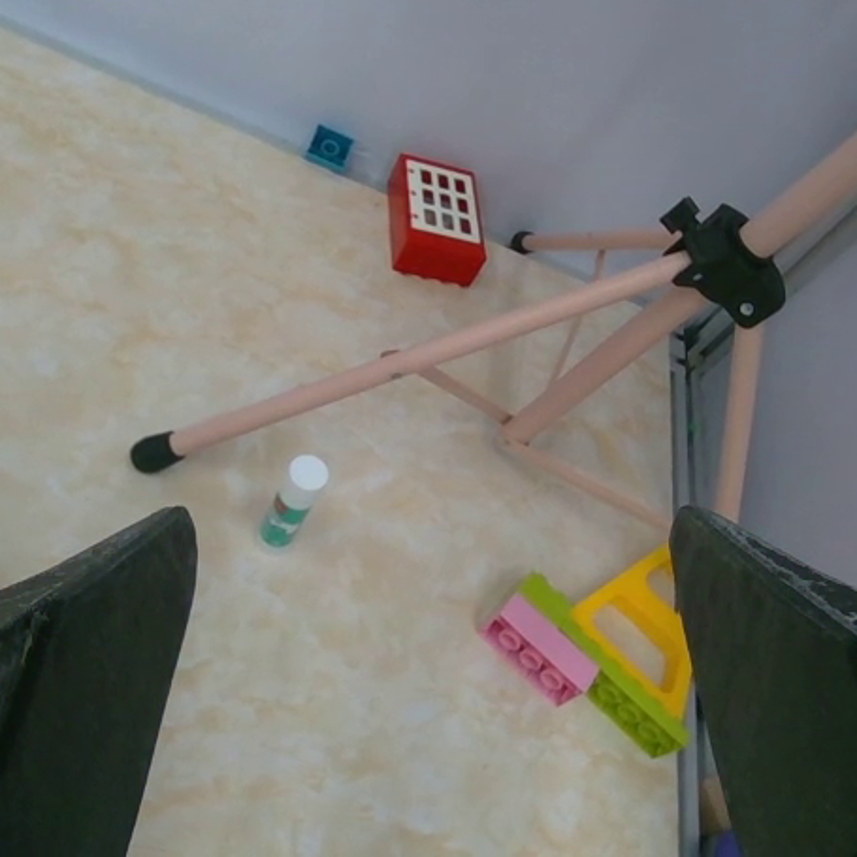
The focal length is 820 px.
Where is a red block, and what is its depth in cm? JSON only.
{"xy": [434, 217], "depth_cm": 60.8}
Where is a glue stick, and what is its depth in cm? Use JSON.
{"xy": [306, 471], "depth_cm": 39.8}
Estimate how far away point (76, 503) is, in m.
0.426
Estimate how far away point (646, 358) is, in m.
0.676
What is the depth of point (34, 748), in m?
0.090
